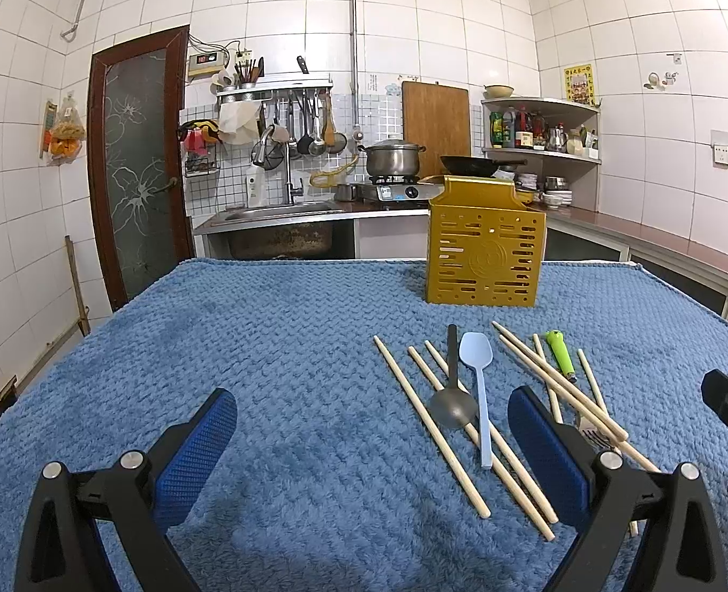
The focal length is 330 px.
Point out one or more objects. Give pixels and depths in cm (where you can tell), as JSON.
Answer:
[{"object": "dark grey spoon", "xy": [452, 402], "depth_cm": 23.2}, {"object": "sink counter", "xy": [285, 215]}, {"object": "light blue spoon", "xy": [479, 386], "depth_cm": 24.8}, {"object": "blue textured cloth", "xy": [210, 332], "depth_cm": 35.9}, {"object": "pot", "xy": [395, 158], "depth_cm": 134.9}, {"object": "yellow slotted utensil holder", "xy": [484, 250], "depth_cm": 39.0}]

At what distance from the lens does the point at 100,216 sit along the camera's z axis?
141.4 centimetres

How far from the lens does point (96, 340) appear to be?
1.049ft

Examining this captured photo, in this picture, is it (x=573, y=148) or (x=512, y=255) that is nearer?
(x=512, y=255)

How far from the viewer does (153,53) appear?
45.93 inches

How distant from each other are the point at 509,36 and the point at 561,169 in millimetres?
1011

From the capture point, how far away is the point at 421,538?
140 millimetres

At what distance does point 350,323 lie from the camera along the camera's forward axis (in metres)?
0.380

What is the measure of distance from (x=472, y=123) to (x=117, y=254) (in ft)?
7.426

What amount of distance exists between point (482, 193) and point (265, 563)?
0.475 m

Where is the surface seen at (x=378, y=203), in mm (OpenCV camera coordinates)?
(59, -389, 1354)

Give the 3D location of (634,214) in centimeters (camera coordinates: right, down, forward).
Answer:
(145.8, -44.8, 130.1)

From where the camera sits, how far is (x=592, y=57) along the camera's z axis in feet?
3.996

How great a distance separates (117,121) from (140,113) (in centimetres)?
15.8

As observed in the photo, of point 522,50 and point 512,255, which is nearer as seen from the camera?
point 512,255

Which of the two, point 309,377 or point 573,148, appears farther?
point 573,148

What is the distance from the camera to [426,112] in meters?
1.644

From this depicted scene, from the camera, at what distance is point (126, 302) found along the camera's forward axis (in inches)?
64.26
